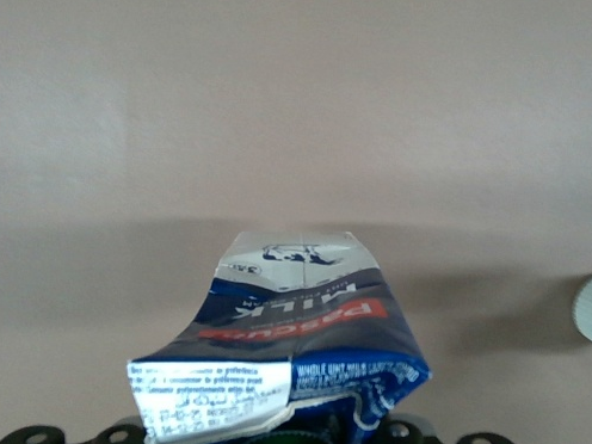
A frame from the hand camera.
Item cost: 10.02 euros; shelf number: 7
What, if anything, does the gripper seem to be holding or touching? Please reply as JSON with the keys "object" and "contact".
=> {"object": "milk carton", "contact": "unclear; it is right by the gripper"}
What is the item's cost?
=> The item costs 10.02 euros.
Need the farther of the surface at (x=111, y=59) and the milk located at (x=303, y=322) from the camera.
=> Looks like the surface at (x=111, y=59).
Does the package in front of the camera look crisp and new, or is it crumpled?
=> It looks crumpled, with creased and bent edges.
Give the 3D distance separating the surface at (x=220, y=156) and the milk located at (x=303, y=322). Measure in inches.
=> 12 inches or so.
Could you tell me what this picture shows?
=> A crumpled blue and white Pascual milk carton, appearing upside down, sits near the dark gripper parts against a plain beige background, with part of a white object at the right edge.
